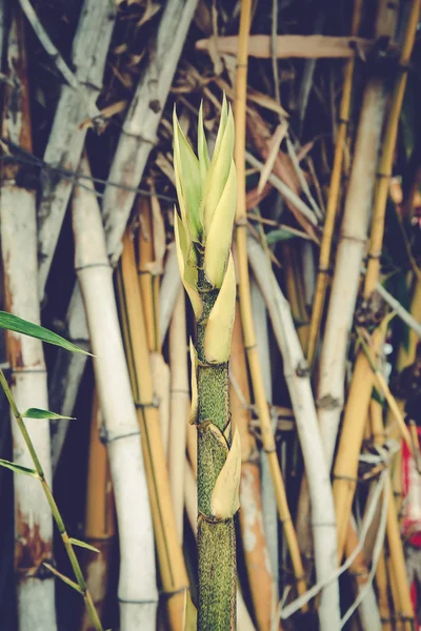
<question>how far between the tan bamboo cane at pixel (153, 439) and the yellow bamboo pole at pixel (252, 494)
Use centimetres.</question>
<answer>22.6 cm</answer>
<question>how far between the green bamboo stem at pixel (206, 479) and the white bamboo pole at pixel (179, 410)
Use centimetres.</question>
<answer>65.4 cm</answer>
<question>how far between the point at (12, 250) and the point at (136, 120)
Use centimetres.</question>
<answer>31.9 cm</answer>
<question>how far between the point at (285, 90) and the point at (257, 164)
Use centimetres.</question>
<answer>19.2 cm</answer>
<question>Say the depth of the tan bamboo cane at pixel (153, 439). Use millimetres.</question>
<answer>1596 mm</answer>
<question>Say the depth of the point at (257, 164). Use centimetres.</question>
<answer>173.1 cm</answer>
